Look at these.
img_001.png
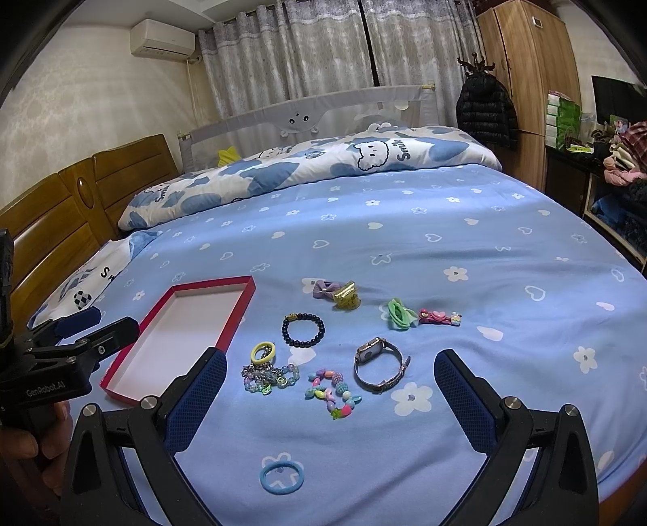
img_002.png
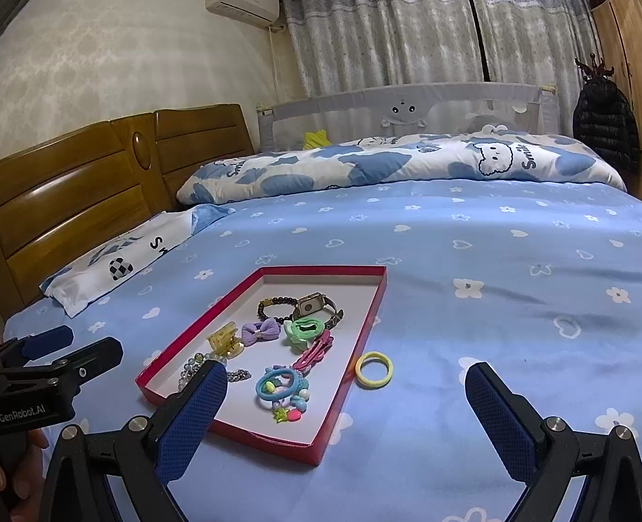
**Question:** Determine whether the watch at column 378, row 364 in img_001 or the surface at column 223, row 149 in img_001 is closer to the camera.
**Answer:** The watch at column 378, row 364 in img_001 is closer.

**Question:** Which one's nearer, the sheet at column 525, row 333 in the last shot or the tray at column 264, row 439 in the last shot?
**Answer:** the tray

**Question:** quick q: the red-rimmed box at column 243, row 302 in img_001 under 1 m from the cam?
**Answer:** yes

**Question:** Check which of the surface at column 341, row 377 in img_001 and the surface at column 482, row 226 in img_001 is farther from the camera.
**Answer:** Probably the surface at column 482, row 226 in img_001.

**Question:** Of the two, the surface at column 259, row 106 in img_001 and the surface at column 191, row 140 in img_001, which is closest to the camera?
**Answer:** I'd say the surface at column 191, row 140 in img_001.

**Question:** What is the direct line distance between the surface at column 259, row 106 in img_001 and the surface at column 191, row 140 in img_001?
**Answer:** They're about 0.79 m apart.

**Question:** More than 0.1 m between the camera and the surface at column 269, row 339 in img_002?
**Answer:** yes

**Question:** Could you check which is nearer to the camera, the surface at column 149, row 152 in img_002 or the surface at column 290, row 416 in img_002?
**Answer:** The surface at column 290, row 416 in img_002 is the nearer one.

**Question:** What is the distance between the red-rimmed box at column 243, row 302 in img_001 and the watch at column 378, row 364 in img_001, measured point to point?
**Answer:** Just about 0.24 m.

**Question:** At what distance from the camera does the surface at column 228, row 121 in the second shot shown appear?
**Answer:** Approximately 1.60 m.

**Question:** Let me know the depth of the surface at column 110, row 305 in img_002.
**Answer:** 0.51 m or so.

